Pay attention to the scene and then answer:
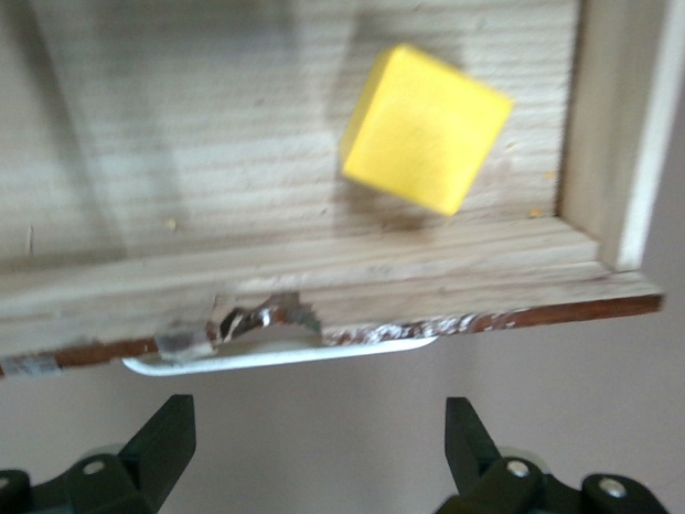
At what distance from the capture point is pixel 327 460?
415mm

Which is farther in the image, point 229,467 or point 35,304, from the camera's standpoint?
point 229,467

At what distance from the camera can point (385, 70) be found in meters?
0.204

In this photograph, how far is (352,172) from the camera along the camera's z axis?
221 millimetres

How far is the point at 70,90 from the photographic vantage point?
24.5 centimetres

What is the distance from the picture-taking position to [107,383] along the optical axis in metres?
0.377

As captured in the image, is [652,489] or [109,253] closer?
[109,253]

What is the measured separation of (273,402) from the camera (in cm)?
39.3

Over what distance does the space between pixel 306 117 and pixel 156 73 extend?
0.089 meters

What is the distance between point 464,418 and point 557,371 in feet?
1.031

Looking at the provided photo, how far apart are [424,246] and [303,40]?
14.1 cm

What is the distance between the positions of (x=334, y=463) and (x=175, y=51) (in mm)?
375

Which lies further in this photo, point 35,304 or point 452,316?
point 35,304

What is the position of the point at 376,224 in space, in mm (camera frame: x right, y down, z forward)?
(23, -21, 283)

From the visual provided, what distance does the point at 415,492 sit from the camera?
43.4cm

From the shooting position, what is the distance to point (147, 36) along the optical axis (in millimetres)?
239

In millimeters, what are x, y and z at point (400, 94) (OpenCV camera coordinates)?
(28, -79, 206)

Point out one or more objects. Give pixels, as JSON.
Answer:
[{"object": "handle", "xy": [278, 354]}]
